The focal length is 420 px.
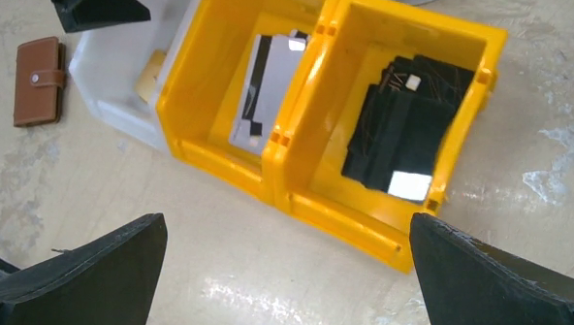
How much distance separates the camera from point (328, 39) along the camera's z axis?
0.310 metres

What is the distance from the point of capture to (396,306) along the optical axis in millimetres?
348

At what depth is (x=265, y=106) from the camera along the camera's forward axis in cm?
37.7

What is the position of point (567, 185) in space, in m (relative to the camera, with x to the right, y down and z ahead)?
(0.210, 0.017, 0.311)

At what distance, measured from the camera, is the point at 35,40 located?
1.717 feet

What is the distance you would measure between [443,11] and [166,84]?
24.7cm

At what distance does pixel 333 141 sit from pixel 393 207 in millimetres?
79

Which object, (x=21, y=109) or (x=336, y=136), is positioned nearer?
(x=336, y=136)

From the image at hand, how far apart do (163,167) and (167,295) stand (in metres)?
0.132

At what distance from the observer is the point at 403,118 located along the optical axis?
331 millimetres

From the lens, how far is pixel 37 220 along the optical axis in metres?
0.514

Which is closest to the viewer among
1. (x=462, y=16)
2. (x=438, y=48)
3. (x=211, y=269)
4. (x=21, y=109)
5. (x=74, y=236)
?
(x=438, y=48)

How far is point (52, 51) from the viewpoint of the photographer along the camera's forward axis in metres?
0.509

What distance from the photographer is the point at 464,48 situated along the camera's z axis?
0.298 metres

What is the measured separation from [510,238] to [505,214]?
18mm

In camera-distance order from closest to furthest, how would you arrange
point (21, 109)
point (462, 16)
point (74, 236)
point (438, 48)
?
point (438, 48) < point (462, 16) < point (74, 236) < point (21, 109)

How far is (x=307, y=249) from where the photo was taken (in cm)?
38.1

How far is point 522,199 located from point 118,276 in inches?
12.17

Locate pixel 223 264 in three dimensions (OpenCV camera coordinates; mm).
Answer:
(-62, 99, 412)

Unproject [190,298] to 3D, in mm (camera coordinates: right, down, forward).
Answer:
(-96, 135, 422)

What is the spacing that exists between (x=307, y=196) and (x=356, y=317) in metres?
0.112

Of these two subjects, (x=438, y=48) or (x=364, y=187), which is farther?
(x=364, y=187)

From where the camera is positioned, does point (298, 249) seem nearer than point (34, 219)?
Yes
